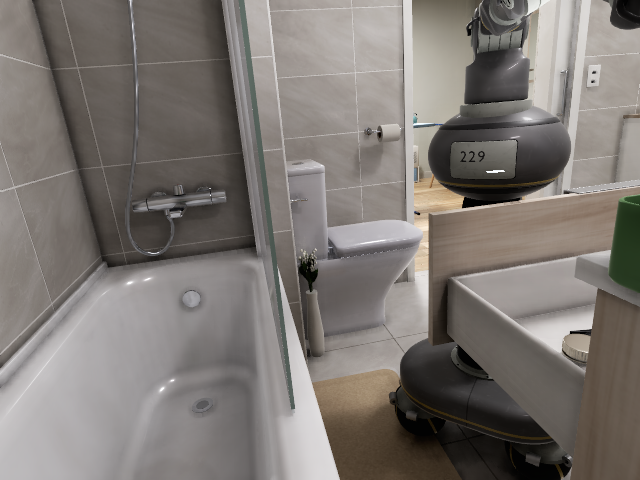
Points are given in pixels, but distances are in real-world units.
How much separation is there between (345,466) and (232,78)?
1.276 m

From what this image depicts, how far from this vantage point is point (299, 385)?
0.675 m

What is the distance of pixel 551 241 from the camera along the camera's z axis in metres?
0.755

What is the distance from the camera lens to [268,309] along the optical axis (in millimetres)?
957

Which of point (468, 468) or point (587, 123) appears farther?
point (587, 123)

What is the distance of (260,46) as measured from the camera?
126.3 centimetres

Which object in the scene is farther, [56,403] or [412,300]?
[412,300]

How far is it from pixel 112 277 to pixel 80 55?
68.4 centimetres

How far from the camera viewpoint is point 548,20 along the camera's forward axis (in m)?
2.605

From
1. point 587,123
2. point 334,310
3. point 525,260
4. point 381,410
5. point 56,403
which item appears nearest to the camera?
point 525,260

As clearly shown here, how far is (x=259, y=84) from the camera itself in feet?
4.246

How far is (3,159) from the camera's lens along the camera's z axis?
871 mm

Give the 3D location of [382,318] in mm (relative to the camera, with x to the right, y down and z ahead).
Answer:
(317, 398, 1974)

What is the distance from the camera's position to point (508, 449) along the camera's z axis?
1.098 meters

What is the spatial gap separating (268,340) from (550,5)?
2.969 m

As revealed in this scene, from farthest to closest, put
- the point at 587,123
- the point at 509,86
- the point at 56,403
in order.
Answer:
the point at 587,123 → the point at 509,86 → the point at 56,403

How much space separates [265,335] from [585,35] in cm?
251.9

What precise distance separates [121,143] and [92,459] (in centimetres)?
90.3

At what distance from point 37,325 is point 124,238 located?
48.1 centimetres

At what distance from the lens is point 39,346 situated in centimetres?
87.7

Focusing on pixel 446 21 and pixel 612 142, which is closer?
pixel 612 142

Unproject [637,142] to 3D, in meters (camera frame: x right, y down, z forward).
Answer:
(1.922, -0.590, 2.357)

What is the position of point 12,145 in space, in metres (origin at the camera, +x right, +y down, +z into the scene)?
(-0.721, -0.222, 0.913)
